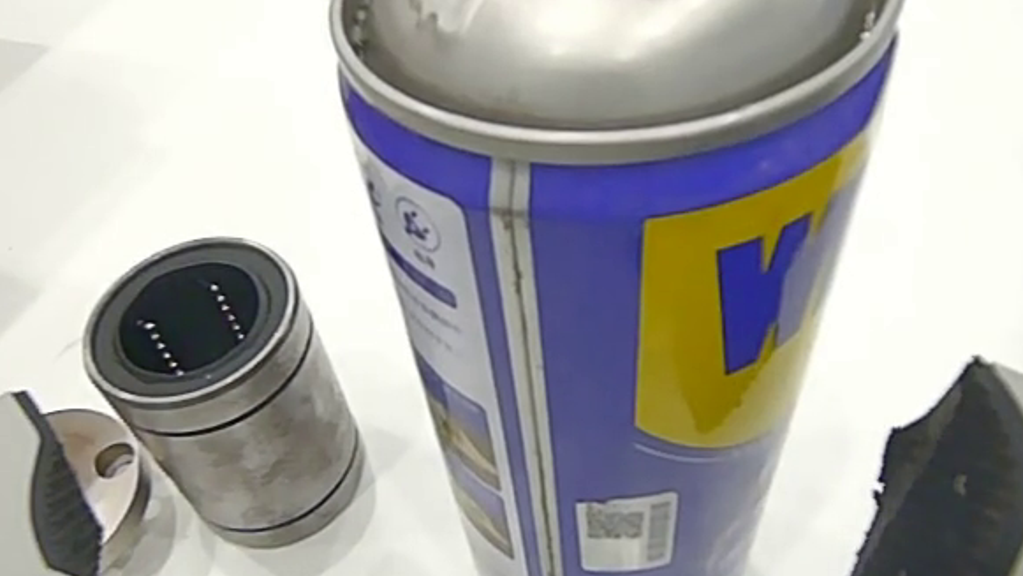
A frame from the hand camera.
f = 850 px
- Looking from the camera, where would a wedge on the spray can at pixel 624,231 stop it from drifting sideways into the metal cylinder bearing at pixel 224,404, left or right?
= left
- If the picture were mirrored top-to-bottom, would the spray can at pixel 624,231 then sit nearer the bottom edge than the metal cylinder bearing at pixel 224,404?
= yes
- To put a marker next to the spray can at pixel 624,231 on the side farthest from the metal cylinder bearing at pixel 224,404, should it go on the left or right of the spray can at pixel 624,231 in the photo?
= right
- Suppose the image is mirrored top-to-bottom; is the metal cylinder bearing at pixel 224,404 then positioned higher in it than the spray can at pixel 624,231?
= yes
